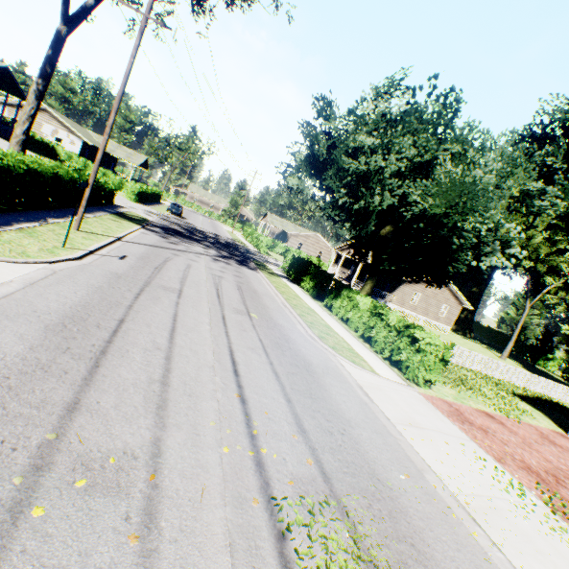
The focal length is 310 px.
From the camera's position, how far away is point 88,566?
278cm

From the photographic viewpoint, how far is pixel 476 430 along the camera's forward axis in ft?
33.2

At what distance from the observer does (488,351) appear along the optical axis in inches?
1661

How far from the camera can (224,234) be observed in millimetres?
46834

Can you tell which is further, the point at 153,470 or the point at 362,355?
the point at 362,355

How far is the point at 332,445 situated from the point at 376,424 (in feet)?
6.86

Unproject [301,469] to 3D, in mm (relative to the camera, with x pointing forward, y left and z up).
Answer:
(5015, -286, -3012)

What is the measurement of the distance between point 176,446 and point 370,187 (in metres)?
13.8

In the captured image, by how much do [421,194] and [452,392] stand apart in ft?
29.2

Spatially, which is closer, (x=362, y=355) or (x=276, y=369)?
(x=276, y=369)

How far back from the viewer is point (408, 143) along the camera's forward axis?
13.9 meters

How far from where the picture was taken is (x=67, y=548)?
9.35 ft

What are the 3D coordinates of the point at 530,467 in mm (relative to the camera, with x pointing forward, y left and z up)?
(8926, -7269, -5416)

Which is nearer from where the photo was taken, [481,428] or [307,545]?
[307,545]

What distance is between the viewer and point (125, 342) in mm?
6538

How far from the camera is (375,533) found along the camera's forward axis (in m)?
4.38

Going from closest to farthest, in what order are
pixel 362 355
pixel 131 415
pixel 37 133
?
pixel 131 415
pixel 362 355
pixel 37 133

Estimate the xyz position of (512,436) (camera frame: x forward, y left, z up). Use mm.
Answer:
(11085, -8387, -5560)

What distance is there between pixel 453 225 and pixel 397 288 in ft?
86.1

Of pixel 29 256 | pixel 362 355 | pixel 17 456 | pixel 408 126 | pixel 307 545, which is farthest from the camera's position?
pixel 408 126

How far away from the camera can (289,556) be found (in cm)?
358

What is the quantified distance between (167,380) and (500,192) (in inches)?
2001

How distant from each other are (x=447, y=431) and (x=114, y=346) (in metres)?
9.14
